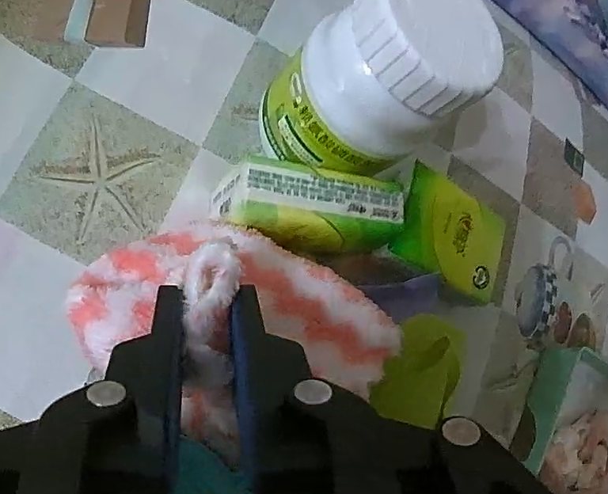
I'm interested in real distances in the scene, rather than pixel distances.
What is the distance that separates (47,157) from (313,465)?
15.6 centimetres

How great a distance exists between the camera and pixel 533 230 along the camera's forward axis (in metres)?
0.281

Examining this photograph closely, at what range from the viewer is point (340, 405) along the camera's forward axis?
0.082 m

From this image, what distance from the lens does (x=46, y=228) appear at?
0.166m

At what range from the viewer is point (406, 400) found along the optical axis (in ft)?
0.528

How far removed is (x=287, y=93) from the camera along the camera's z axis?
17.5 centimetres

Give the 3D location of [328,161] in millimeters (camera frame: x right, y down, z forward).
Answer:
(9, -31, 177)

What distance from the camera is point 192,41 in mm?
205

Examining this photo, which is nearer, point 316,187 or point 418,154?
point 316,187

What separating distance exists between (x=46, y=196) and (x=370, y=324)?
0.128 m

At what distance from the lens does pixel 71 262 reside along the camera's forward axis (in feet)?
0.556

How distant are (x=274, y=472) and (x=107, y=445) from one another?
27mm

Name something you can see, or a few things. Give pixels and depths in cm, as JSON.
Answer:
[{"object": "white-capped bottle", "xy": [393, 60], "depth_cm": 12.9}, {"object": "fluffy pink-and-white sock", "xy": [282, 305], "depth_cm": 13.9}]

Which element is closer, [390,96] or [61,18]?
[390,96]

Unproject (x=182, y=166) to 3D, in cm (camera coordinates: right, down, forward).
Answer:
(-5.0, -3.3, 19.5)

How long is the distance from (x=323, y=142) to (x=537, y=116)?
0.212 metres

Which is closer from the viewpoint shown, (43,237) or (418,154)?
(43,237)

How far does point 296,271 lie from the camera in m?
0.145
